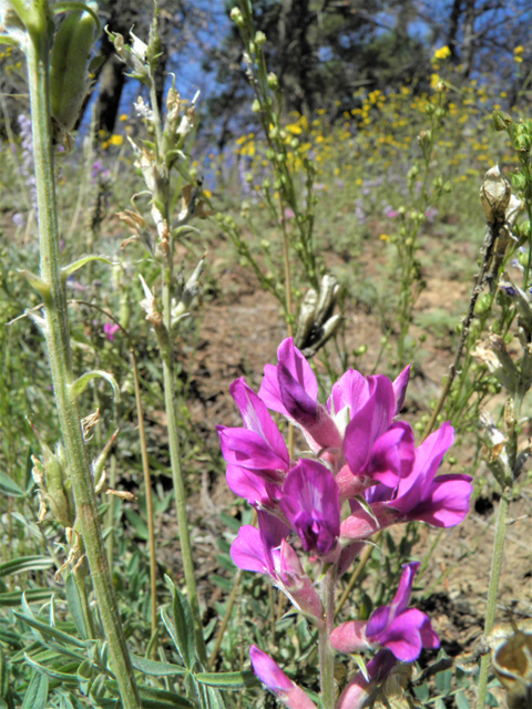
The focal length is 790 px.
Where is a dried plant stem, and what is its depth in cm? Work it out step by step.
Location: (177, 465)
Endpoints: (171, 256), (204, 665)
Size in the image = √((204 − 171)² + (665 − 256)²) = 410 px
Real size ≈ 9.2 cm
Distance = focal length × real size ÷ size in the image = 790 × 9.2 ÷ 410 = 17.7 cm
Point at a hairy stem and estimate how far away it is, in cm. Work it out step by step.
Location: (494, 588)
Endpoints: (479, 708), (508, 489)
Size in the image = √((508 − 479)² + (708 − 489)²) = 221 px
Real size ≈ 4.4 cm
Distance = focal length × real size ÷ size in the image = 790 × 4.4 ÷ 221 = 15.7 cm
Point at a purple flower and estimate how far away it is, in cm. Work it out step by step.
Location: (416, 494)
Endpoints: (343, 536), (468, 475)
Size in the image = √((468 − 343)² + (536 − 475)²) = 139 px
Real size ≈ 2.2 cm
Distance = focal length × real size ÷ size in the image = 790 × 2.2 ÷ 139 = 12.5 cm
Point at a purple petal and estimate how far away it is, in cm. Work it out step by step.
Location: (313, 505)
Endpoints: (303, 460), (323, 554)
Size in the image = √((323 − 303)² + (554 − 460)²) = 96 px
Real size ≈ 1.4 cm
Distance = focal length × real size ÷ size in the image = 790 × 1.4 ÷ 96 = 11.5 cm
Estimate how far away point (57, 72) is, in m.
0.118
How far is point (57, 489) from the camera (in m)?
0.146
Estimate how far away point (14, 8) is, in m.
0.109
